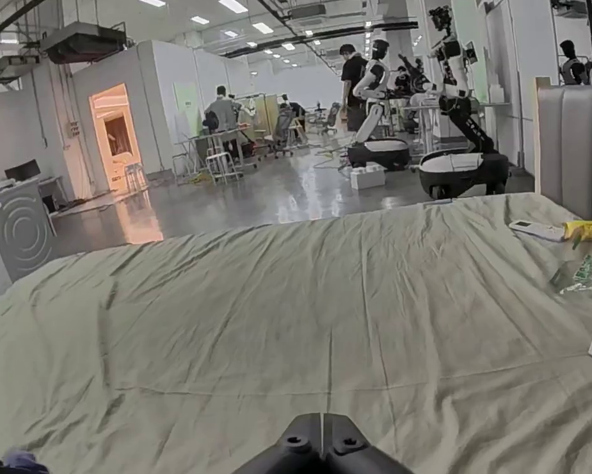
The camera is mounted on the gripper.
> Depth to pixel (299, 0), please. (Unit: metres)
7.03
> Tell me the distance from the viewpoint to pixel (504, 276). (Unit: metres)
0.60
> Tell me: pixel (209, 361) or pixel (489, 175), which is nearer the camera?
pixel (209, 361)
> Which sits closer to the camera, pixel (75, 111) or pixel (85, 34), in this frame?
pixel (85, 34)
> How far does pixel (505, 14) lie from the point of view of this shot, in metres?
2.72
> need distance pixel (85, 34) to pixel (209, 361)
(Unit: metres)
7.51
